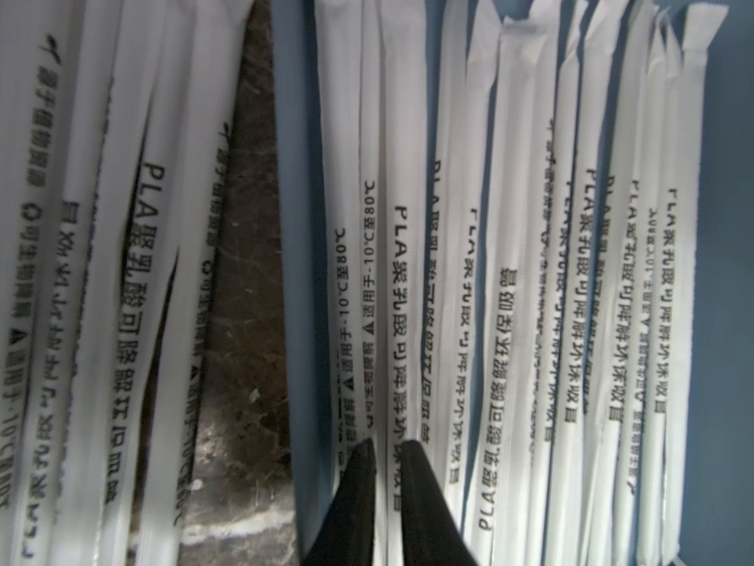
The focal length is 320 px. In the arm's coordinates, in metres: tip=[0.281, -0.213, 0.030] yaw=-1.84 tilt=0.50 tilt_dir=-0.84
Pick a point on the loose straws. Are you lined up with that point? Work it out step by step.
Loose straws: at (84, 246)
Where the gripper would land: (378, 445)
Offset right in the picture ≈ -0.078 m
Offset up in the picture ≈ 0.058 m
Picture right, in the arm's axes = (cos(yaw), sin(yaw)) = (cos(-1.84), sin(-1.84)) = (-0.266, -0.964)
Picture up, in the arm's axes = (-sin(yaw), cos(yaw)) = (0.964, -0.266)
Move = offset right × picture right + offset up × picture up = -0.078 × (-0.266, -0.964) + 0.058 × (0.964, -0.266) = (0.077, 0.060) m
Goal = tip + move = (0.281, -0.213) + (0.077, 0.060) = (0.358, -0.153) m
Length of the move = √(0.077² + 0.060²) = 0.098 m
Lined up (within 0.02 m)? 0.098 ≥ 0.02, so no
